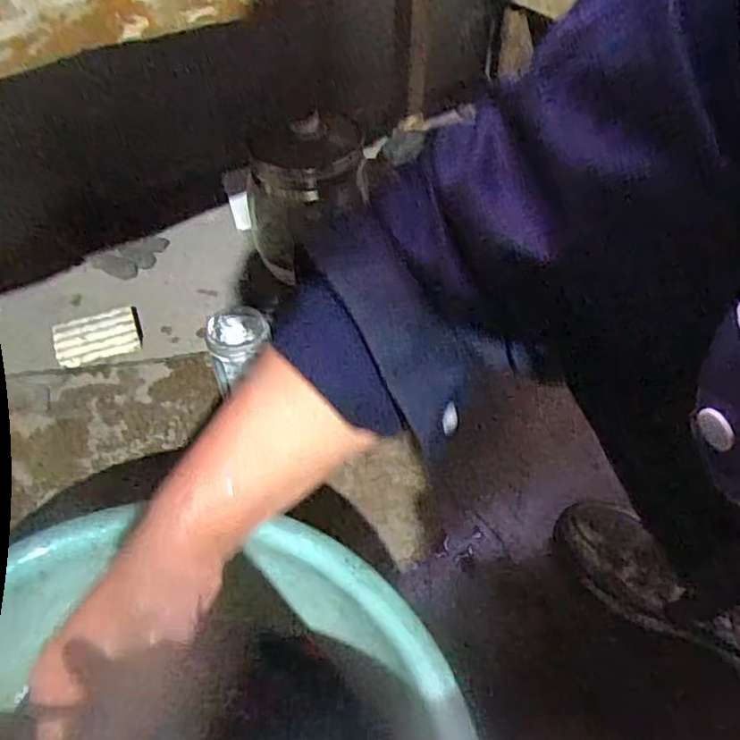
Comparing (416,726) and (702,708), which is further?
(702,708)

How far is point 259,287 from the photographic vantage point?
32.05 inches

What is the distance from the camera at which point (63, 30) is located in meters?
0.303

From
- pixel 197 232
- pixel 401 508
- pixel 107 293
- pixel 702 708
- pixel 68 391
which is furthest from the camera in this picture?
pixel 197 232

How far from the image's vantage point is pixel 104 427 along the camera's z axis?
0.679m

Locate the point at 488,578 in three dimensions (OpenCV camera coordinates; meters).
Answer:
(0.109, 0.193, 0.578)

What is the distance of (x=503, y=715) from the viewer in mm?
510

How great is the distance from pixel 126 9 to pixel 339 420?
0.232m

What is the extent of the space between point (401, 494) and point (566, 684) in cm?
21.4

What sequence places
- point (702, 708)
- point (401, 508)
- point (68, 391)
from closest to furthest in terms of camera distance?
1. point (702, 708)
2. point (401, 508)
3. point (68, 391)

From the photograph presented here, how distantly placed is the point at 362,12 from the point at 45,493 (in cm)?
60.5

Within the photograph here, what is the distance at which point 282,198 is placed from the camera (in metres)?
0.742

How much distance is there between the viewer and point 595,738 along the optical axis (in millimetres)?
497

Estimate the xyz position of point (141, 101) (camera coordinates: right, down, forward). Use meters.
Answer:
(-0.282, -0.331, 0.772)

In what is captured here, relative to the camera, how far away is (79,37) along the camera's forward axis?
309 mm

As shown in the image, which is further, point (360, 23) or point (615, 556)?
point (360, 23)

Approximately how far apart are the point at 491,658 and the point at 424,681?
0.567 feet

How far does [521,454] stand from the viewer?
0.621 m

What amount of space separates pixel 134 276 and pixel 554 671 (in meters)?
0.687

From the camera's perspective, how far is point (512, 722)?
50.7cm

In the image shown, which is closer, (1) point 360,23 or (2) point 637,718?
(2) point 637,718

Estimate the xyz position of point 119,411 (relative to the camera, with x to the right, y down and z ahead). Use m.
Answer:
(-0.278, 0.046, 0.695)

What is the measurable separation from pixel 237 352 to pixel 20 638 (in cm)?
29.0
